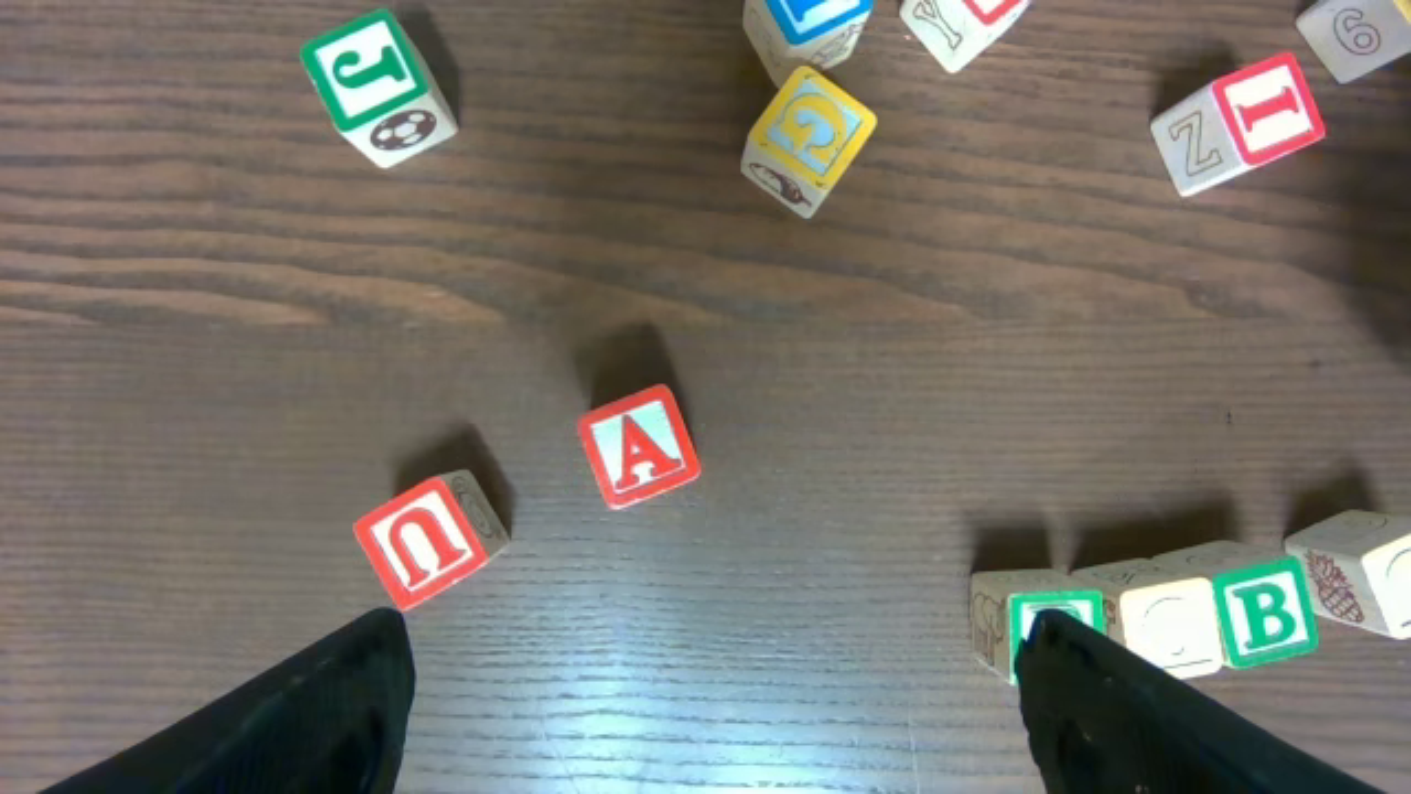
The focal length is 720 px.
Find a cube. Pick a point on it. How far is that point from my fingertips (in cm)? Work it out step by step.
Where the fingertips would meet: pixel (703, 651), depth ≈ 9.5 cm
Cube: pixel (642, 444), depth ≈ 21.3 cm
Ahead = object depth - fingertip depth = 21.3 - 9.5 = 11.8 cm
Right of the fingertips ≈ -1.9 cm
Down from the fingertips ≈ -2.0 cm
Straight-line distance = √(ahead² + right² + down²) = √(11.8² + (-1.9)² + (-2.0)²) = 12.1 cm
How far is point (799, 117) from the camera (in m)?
0.218
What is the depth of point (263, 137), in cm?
24.2
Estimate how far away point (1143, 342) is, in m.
0.253
